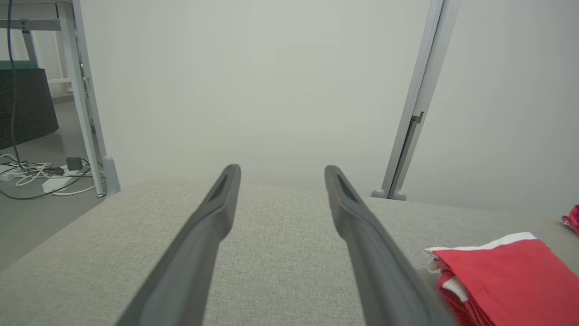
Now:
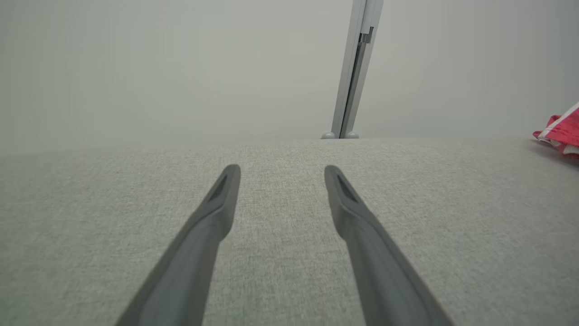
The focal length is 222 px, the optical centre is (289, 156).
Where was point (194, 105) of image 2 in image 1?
[278, 155]
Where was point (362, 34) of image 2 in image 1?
[413, 116]
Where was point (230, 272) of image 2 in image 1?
[324, 261]
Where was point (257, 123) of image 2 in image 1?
[321, 174]
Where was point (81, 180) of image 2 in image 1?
[236, 203]
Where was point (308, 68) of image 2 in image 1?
[367, 138]
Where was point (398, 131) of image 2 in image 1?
[444, 196]
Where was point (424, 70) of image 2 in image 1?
[470, 147]
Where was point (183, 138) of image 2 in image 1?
[264, 177]
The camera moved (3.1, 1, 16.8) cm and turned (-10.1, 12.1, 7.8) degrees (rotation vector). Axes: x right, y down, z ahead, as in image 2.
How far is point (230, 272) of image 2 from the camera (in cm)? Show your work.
In image 1: (324, 261)
Lens distortion: small
Corrected for the turn = (324, 261) rotated by (10.1, -12.1, -7.8) degrees = (286, 213)
Parallax in y = 213 - 272 = -59 px
Pixels from centre = 213 - 156 = 57 px
Depth = (focal length * move down - pixels from centre * move ahead) / parallax = (222 * 1 - 57 * 16.8) / (-59) = (222 - 957.6) / (-59) = -735.6 / (-59) = 12.5 cm
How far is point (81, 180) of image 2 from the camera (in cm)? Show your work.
In image 1: (236, 203)
Lens distortion: too large to triangulate
Depth by eye ≈ 20.2 cm
